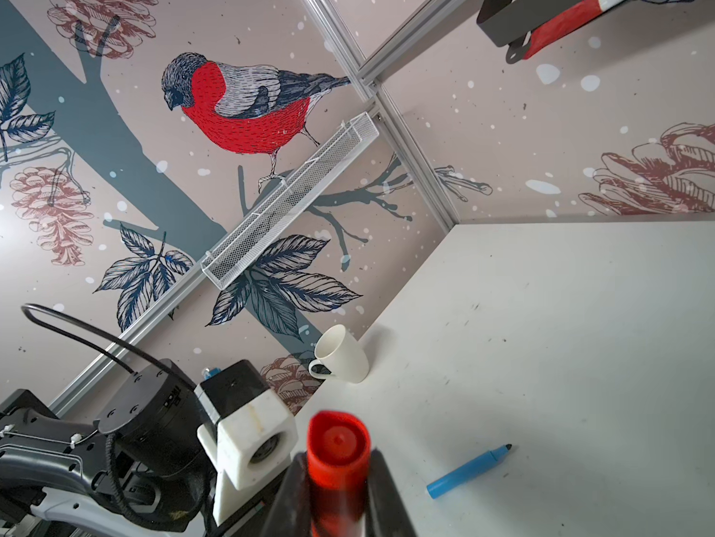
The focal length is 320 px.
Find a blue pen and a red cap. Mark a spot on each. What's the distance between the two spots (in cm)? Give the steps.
Blue pen: at (469, 472), depth: about 40.5 cm
Red cap: at (337, 473), depth: about 6.9 cm
Gap across the image: about 24.7 cm
Depth gap = 40.5 - 6.9 = 33.6 cm
Distance = sqrt(gap across the image^2 + depth gap^2) = sqrt(24.7^2 + 33.6^2) = 41.7 cm
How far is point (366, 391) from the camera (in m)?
0.645
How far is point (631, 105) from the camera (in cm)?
45.1
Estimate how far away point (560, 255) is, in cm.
55.5
